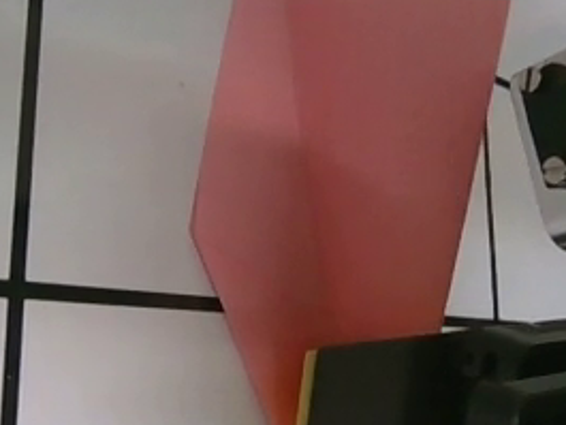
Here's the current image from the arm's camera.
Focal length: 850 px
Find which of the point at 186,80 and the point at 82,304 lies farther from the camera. the point at 186,80
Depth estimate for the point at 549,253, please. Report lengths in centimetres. 36.3 cm
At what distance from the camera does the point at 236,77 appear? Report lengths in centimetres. 23.9 cm
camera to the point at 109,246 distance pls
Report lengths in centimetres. 20.1 cm
